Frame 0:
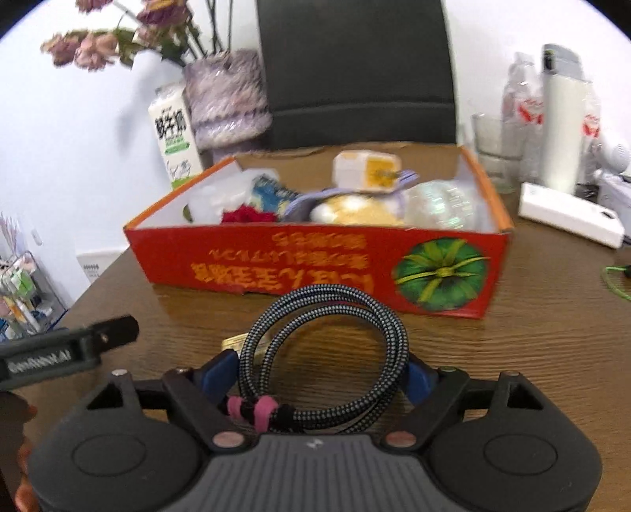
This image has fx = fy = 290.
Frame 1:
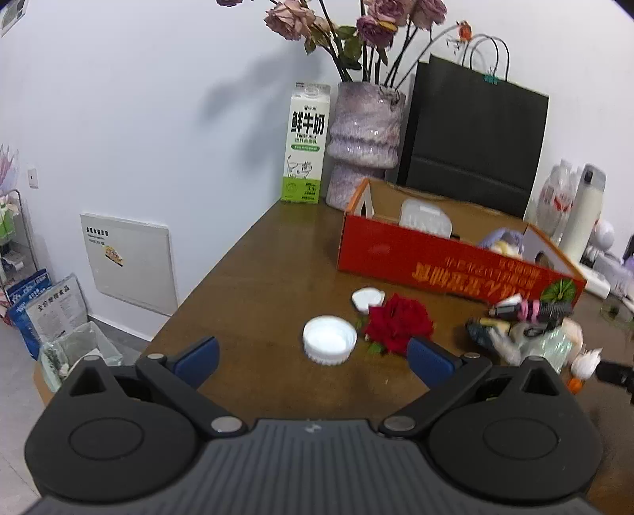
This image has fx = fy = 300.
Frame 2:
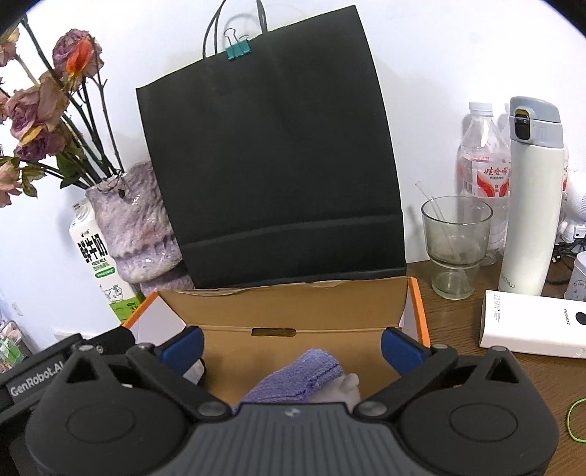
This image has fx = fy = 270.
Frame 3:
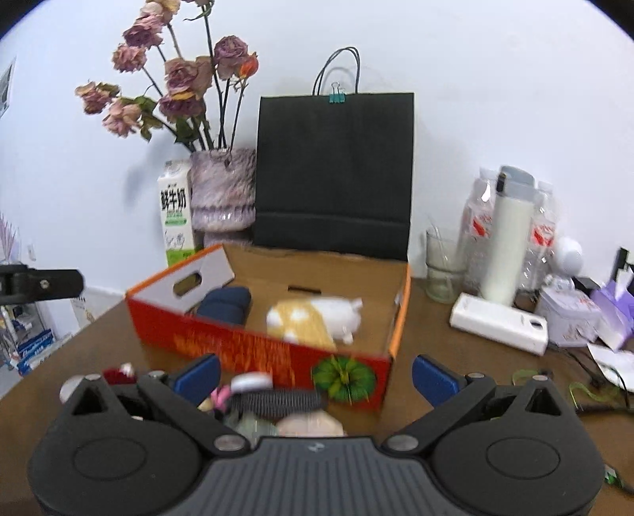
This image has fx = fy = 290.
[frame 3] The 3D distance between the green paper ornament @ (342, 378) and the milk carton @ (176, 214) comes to 47 cm.
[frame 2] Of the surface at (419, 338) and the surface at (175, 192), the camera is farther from the surface at (175, 192).
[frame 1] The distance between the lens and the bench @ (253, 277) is 31 cm.
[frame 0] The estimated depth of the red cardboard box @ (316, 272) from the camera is 20 cm.
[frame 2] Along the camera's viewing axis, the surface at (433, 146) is 31 cm out.
